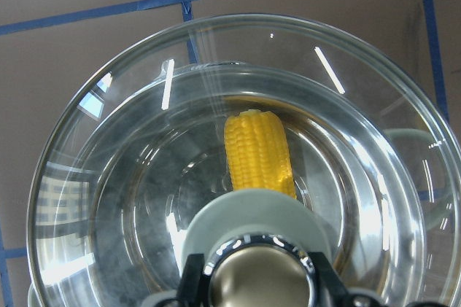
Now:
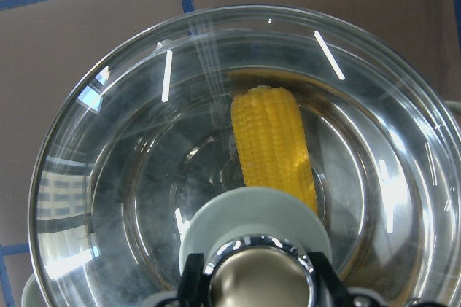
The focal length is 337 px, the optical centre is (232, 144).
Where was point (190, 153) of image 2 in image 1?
[186, 167]
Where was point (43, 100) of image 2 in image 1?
[53, 114]
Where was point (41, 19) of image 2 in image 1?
[55, 40]
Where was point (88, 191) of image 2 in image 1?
[90, 196]
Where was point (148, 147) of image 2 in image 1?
[148, 161]
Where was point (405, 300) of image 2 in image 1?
hidden
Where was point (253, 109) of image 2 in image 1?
[243, 129]
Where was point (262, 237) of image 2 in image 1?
moved
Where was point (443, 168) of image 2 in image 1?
[405, 187]
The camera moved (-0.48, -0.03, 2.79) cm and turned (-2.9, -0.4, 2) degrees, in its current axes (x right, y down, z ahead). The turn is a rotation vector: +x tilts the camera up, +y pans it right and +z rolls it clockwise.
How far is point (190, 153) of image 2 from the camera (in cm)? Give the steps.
Match in image 1: (186, 167)
Lens distortion: small
Without the rotation = (186, 167) rotated by (2.9, 0.4, -2) degrees = (189, 151)
Parallax in y = 151 − 153 = -2 px, too small to triangulate
Estimated depth ≈ 28.7 cm
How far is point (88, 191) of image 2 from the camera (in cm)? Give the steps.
Match in image 1: (90, 196)
Lens distortion: small
Without the rotation = (90, 196) rotated by (2.9, 0.4, -2) degrees = (95, 183)
Parallax in y = 183 − 191 = -8 px, too small to triangulate
Estimated depth ≈ 22.8 cm
